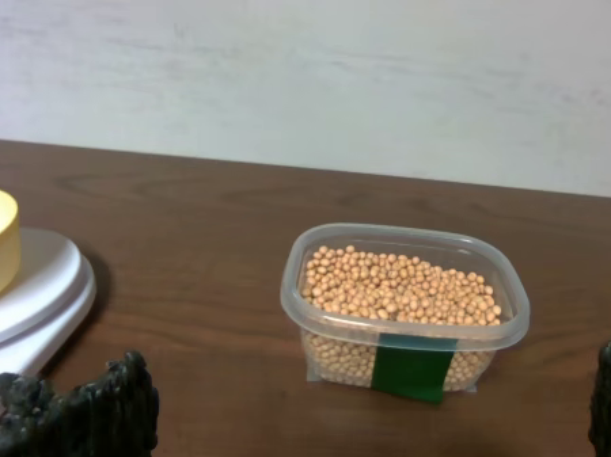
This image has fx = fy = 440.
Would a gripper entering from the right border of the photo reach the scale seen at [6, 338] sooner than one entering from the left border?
No.
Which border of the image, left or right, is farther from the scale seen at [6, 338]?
Right.
